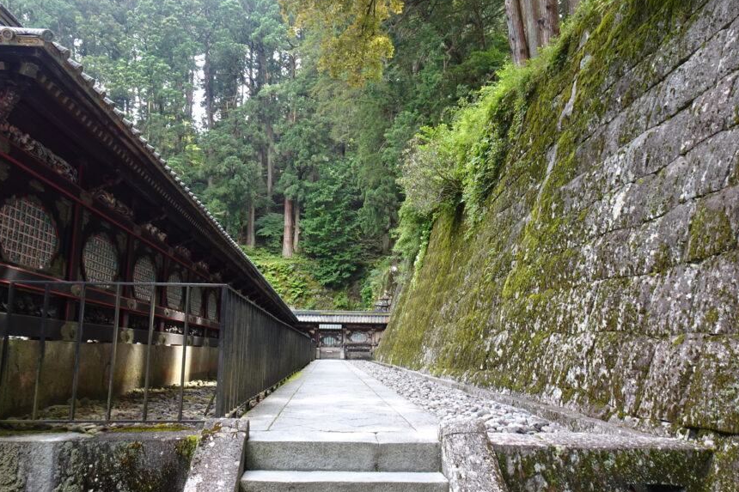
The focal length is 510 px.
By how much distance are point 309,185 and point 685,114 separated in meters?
34.2

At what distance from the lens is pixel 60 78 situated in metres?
3.87

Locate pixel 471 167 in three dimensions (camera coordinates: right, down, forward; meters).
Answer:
(2.06, -1.60, 10.32)

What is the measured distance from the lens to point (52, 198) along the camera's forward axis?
5.22m

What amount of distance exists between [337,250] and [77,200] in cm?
3123

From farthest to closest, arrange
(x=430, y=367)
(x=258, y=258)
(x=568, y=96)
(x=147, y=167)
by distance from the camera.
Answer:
(x=258, y=258)
(x=430, y=367)
(x=568, y=96)
(x=147, y=167)

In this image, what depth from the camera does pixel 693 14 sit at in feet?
14.8

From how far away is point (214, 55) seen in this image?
42525 mm

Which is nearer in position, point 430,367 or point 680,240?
point 680,240

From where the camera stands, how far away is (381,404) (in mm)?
6080

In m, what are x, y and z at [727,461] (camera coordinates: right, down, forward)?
(2.00, 1.21, 2.87)

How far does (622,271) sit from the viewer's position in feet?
14.4

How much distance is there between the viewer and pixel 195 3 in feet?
138

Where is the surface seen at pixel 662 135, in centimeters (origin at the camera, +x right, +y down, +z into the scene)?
(256, -97, 448)

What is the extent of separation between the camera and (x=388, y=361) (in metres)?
17.2

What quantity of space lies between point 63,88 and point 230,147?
33643mm

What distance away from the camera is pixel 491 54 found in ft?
57.0

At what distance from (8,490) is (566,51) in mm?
8280

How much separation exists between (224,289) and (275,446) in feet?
4.18

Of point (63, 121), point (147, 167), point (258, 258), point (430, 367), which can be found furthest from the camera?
point (258, 258)

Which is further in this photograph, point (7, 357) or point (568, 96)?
point (568, 96)

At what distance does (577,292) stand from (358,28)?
331 inches

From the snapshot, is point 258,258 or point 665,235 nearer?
point 665,235
